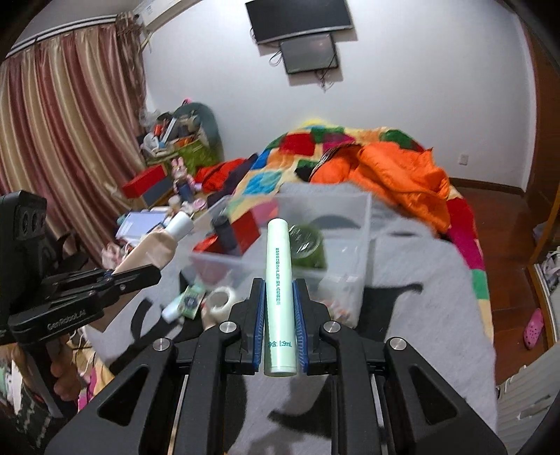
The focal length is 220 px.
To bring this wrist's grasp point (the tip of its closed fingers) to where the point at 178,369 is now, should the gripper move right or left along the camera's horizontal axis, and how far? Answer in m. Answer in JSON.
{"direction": "left", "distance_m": 0.038}

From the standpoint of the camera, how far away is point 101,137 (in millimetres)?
1288

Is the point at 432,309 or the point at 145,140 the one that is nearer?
the point at 432,309

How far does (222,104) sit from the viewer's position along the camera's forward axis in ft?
5.449

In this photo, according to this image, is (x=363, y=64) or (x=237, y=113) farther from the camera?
(x=237, y=113)

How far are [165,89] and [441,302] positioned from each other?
2.495 metres

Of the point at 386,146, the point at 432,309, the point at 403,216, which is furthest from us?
the point at 386,146

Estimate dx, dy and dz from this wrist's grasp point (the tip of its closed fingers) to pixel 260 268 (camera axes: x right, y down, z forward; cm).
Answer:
(-1.6, -0.1, 8.3)

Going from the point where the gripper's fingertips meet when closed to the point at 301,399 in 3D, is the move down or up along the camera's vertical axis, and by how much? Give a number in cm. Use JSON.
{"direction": "down", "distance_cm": 11.2}

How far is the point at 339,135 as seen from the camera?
81.6 centimetres

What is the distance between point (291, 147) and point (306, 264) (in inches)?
29.77

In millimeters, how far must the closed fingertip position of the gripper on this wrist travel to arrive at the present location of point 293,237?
79

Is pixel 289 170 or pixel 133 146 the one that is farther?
pixel 133 146

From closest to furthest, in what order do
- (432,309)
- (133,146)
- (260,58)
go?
(432,309)
(260,58)
(133,146)

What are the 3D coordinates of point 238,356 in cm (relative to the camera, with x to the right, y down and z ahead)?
(-1.3, 4.4, 6.7)

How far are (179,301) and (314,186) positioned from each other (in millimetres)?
359

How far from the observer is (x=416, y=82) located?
1.051 m

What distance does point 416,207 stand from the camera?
15.02 inches

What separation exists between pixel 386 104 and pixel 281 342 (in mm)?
1772

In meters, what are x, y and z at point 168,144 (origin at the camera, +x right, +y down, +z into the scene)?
(-0.944, -0.776, 1.625)

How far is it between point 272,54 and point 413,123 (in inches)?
48.03

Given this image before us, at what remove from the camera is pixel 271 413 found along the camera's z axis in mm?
140

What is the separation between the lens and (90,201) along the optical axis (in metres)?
1.333

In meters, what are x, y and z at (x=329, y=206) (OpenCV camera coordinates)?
(0.080, -0.039, 0.317)

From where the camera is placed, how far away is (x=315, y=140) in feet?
2.762

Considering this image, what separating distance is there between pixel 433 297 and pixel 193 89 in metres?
2.221

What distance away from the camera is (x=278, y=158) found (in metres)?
0.826
